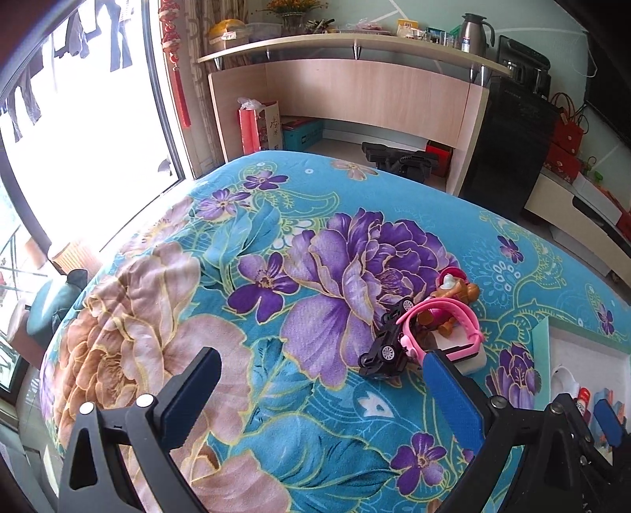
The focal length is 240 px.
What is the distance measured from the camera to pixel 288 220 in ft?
0.924

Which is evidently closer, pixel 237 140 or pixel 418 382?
pixel 418 382

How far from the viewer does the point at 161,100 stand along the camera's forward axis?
84.9 centimetres

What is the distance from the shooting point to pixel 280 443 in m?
0.141

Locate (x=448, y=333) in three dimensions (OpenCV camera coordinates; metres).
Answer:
(0.097, 0.041, 0.161)

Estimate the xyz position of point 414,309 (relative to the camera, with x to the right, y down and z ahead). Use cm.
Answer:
(6.6, 2.2, 15.9)

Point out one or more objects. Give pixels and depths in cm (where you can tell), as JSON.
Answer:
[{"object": "white charger block", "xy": [467, 361], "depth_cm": 15.3}, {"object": "brown figurine", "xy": [454, 294]}, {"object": "pink watch", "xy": [442, 326], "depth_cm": 16.4}, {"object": "black toy car", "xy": [385, 353], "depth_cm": 15.5}]

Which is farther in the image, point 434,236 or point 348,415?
point 434,236

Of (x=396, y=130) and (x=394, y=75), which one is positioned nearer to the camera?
(x=394, y=75)

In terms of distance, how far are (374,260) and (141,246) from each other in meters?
0.290

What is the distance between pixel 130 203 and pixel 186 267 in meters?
1.618

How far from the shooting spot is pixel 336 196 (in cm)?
31.4

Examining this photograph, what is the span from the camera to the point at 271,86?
45.90 inches

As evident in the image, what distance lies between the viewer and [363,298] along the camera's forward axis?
217 mm

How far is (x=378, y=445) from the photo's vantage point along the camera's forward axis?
13.9 centimetres

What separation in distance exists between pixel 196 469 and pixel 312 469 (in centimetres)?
8.9

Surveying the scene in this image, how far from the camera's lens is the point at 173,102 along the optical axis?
2.775 feet

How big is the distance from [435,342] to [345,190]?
0.238m
